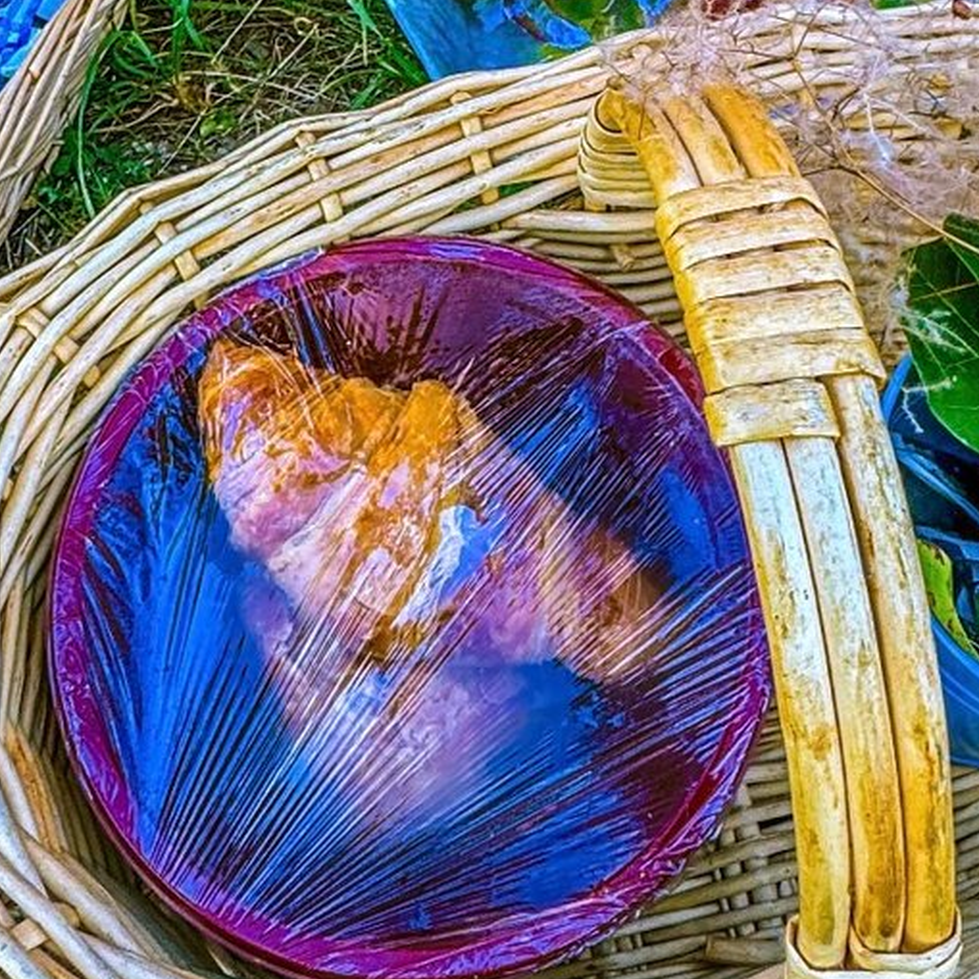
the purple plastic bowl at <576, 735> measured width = 23 cm
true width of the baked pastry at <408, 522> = 9 cm
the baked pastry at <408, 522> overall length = 16 cm
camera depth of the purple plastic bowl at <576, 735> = 53 cm
